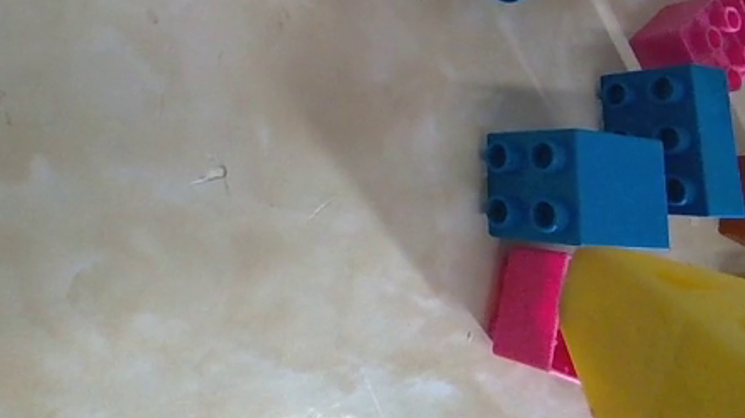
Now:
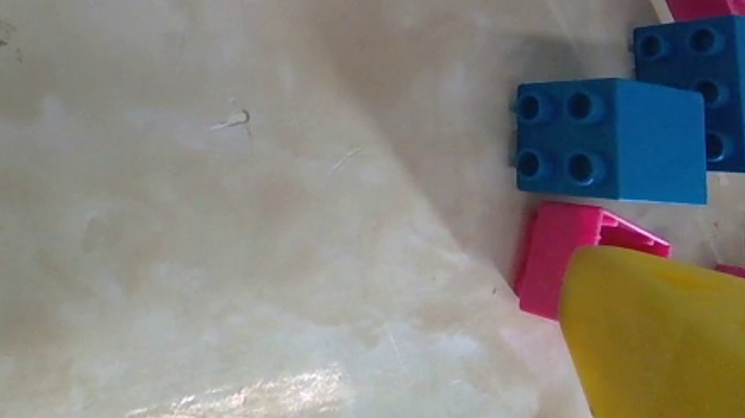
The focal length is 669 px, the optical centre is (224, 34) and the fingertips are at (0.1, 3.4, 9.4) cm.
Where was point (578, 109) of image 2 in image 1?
[542, 158]
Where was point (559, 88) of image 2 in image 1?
[524, 138]
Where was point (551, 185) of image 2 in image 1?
[518, 231]
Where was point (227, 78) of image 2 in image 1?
[205, 135]
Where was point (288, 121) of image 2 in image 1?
[264, 174]
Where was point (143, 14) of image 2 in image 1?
[125, 77]
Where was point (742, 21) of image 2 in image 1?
[698, 70]
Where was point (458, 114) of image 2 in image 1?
[429, 163]
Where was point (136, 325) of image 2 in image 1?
[119, 375]
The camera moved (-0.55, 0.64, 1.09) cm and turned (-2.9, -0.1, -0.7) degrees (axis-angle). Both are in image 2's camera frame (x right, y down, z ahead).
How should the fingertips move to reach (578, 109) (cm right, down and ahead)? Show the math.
Match in image 1: (542, 158)
Lens distortion: small
Without the rotation = (542, 158) rotated by (2.9, 0.1, 0.7) degrees = (540, 127)
Parallax in x = 540 - 578 = -38 px
Pixels from centre = 540 - 224 = 316 px
Depth = (focal length * move right - pixels from centre * move ahead) / parallax = (669 * (-0.55) - 316 * 1.09) / (-38) = (-367.95 - 344.44) / (-38) = -712.39 / (-38) = 18.7 cm
Right of the camera = (x - centre x) * depth / focal length = (578 - 224) * 18.7 / 669 = 9.9 cm
Down from the camera = (y - centre y) * depth / focal length = (109 - 34) * 18.7 / 669 = 2.1 cm
Offset = (right, down, depth) - fingertips = (9.9, 2.1, 18.7) - (0.1, 3.4, 9.4) = (9.8, -1.3, 9.3) cm
Would closing now pinch that exact spot? no
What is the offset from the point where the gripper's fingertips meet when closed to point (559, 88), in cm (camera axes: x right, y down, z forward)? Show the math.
Match in image 1: (524, 138)
Lens distortion: small
Without the rotation = (524, 138) rotated by (2.9, 0.1, 0.7) degrees = (522, 107)
Parallax in x = 522 - 559 = -37 px
Pixels from centre = 522 - 224 = 298 px
Depth = (focal length * move right - pixels from centre * move ahead) / parallax = (669 * (-0.55) - 298 * 1.09) / (-37) = (-367.95 - 324.82) / (-37) = -692.77 / (-37) = 18.7 cm
Right of the camera = (x - centre x) * depth / focal length = (559 - 224) * 18.7 / 669 = 9.4 cm
Down from the camera = (y - centre y) * depth / focal length = (88 - 34) * 18.7 / 669 = 1.5 cm
Offset = (right, down, depth) - fingertips = (9.4, 1.5, 18.7) - (0.1, 3.4, 9.4) = (9.3, -1.9, 9.3) cm
Would closing now pinch that exact spot? no
